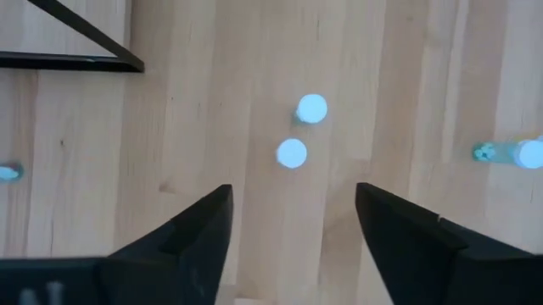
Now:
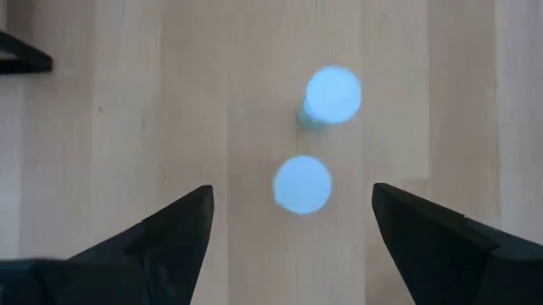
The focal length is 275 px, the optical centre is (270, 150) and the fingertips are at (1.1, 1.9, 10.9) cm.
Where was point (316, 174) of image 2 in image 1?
[300, 150]
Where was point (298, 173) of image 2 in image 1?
[290, 149]
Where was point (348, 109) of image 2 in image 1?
[319, 117]
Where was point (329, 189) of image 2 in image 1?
[306, 159]
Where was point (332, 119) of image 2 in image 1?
[310, 121]
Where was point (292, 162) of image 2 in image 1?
[287, 142]
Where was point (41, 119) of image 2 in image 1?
[134, 105]
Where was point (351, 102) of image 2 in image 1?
[321, 114]
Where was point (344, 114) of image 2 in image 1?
[317, 119]
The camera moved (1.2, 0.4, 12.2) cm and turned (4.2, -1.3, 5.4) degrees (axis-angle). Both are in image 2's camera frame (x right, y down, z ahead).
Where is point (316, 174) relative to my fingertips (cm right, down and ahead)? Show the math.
Same point in image 1: (300, 150)
Lens distortion: small, but the shift is too small to rely on once the turn is undone
Depth: about 12.6 cm
Right of the camera = (x - centre x) * depth / focal length = (316 - 270) * 12.6 / 275 = 2.1 cm
Down from the camera = (y - centre y) * depth / focal length = (174 - 150) * 12.6 / 275 = 1.1 cm
Offset = (right, down, depth) - fingertips = (2.1, 1.1, 12.6) - (1.1, 1.9, 10.9) = (1.0, -0.8, 1.7) cm
Is that point where the fingertips would close? no
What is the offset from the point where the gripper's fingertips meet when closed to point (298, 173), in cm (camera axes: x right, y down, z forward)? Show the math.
Same point in image 1: (290, 149)
Lens distortion: small
With the camera's turn undone = (290, 149) rotated by (-4.2, 1.3, -5.4) degrees = (297, 167)
Disparity in y = 167 - 173 = -6 px, too small to triangulate
Depth: about 12.6 cm
Right of the camera = (x - centre x) * depth / focal length = (298 - 270) * 12.6 / 275 = 1.3 cm
Down from the camera = (y - centre y) * depth / focal length = (173 - 150) * 12.6 / 275 = 1.1 cm
Offset = (right, down, depth) - fingertips = (1.3, 1.1, 12.6) - (1.1, 1.9, 10.9) = (0.2, -0.8, 1.7) cm
Is that point where the fingertips would close? no
